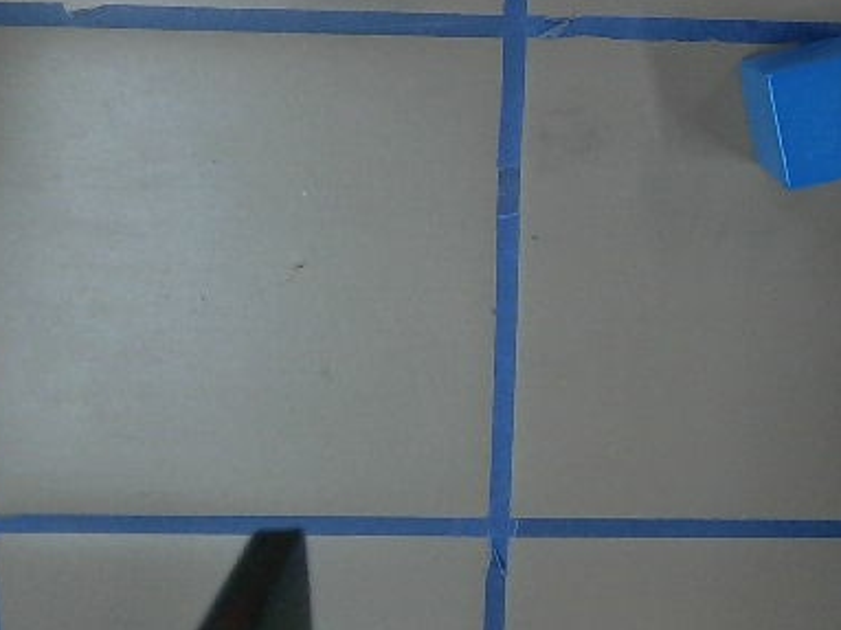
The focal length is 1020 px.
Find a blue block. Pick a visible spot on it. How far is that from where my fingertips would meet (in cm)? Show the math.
Where the fingertips would meet: pixel (611, 545), depth ≈ 16.0 cm
Blue block: pixel (822, 99), depth ≈ 39.8 cm
Forward = object depth − fingertip depth = 39.8 − 16.0 = 23.8 cm
Right of the fingertips ≈ 10.0 cm
Down from the fingertips ≈ -8.8 cm
Total distance = √(forward² + right² + down²) = √(23.8² + 10.0² + (-8.8)²) = 27.3 cm
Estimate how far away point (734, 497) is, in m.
0.490
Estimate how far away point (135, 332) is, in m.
0.461
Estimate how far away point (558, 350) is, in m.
0.470
